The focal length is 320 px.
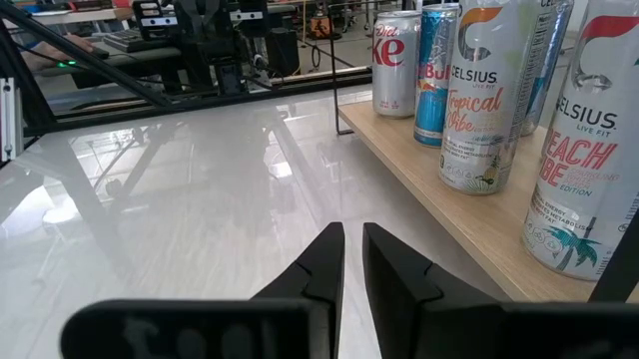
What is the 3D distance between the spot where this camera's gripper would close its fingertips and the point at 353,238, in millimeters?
201

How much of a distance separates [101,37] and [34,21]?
756 millimetres

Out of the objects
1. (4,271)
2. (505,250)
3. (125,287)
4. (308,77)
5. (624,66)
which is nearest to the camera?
(624,66)

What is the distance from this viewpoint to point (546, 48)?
0.726ft

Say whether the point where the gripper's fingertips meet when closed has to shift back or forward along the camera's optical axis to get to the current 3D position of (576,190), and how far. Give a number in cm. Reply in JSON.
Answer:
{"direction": "forward", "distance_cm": 5.7}

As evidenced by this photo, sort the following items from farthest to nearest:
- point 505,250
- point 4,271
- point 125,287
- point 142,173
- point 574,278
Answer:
1. point 142,173
2. point 4,271
3. point 125,287
4. point 505,250
5. point 574,278

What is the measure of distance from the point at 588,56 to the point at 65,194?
534 millimetres

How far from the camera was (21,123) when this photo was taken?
1.819 feet

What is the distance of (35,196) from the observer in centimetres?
41.6

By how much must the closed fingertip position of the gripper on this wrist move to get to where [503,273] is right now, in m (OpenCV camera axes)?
(0.099, 0.037, 0.085)

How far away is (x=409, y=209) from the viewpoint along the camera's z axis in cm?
33.6

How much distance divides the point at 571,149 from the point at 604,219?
1.61 inches

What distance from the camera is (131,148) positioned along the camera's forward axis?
52.8 cm

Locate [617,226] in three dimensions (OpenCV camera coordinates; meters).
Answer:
(0.151, 0.023, 0.164)

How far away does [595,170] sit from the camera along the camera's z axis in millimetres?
157

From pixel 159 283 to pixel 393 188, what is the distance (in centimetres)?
25.4

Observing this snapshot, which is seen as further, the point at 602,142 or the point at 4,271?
the point at 4,271

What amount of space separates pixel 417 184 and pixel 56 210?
0.417 m

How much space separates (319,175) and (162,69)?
82.5 cm

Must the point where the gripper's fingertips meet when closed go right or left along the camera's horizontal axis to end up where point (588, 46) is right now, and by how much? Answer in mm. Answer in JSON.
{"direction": "right", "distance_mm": 111}

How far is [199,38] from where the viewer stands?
602mm

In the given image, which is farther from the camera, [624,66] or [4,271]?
[4,271]

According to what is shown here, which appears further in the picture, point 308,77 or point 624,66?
point 308,77

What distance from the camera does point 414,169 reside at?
0.316 metres

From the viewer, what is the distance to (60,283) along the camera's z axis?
28.4 centimetres

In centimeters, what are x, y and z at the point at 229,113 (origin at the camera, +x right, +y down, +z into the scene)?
(-18.4, -13.5, 63.6)

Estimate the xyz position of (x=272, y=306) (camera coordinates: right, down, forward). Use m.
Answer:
(-0.005, 0.013, 0.034)
